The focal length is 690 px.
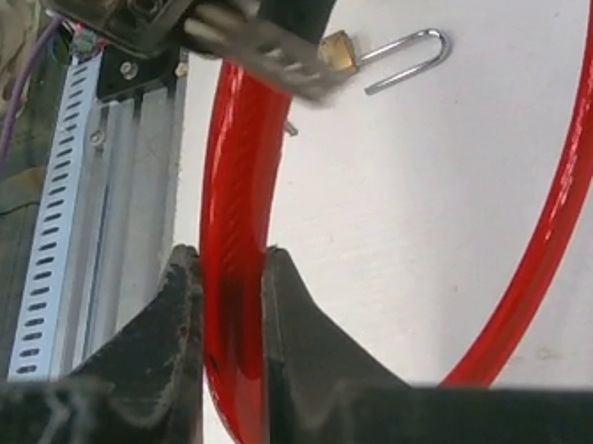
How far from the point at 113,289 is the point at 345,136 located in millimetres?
175

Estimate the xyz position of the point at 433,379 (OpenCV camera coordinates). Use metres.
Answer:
(0.061, 0.071, 0.320)

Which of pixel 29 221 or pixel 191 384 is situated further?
pixel 29 221

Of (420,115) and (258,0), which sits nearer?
(258,0)

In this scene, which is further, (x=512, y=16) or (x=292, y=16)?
(x=512, y=16)

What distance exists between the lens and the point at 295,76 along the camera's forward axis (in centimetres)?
10.1

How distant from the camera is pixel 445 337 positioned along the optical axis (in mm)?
325

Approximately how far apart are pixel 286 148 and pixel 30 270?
20.9 cm

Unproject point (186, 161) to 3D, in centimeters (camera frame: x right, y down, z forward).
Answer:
(-7.3, -4.0, 44.4)

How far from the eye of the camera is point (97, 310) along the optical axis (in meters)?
0.432

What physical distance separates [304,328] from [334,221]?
0.914ft

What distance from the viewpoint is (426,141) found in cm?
37.0

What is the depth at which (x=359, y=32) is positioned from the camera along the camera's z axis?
42.1 cm

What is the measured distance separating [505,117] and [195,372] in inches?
11.73

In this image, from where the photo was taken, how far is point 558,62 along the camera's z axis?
1.159ft

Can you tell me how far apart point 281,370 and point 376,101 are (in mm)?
325

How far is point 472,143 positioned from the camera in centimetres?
35.8

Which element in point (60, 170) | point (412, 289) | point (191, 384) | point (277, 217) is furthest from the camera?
point (60, 170)

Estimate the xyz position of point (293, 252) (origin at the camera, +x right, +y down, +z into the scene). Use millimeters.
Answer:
(-2, 16, 379)

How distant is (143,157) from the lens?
18.47 inches

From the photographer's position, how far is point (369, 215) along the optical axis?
0.367 metres

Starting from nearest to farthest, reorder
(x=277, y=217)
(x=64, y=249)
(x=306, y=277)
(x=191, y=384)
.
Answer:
(x=191, y=384), (x=306, y=277), (x=277, y=217), (x=64, y=249)

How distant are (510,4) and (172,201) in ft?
0.764
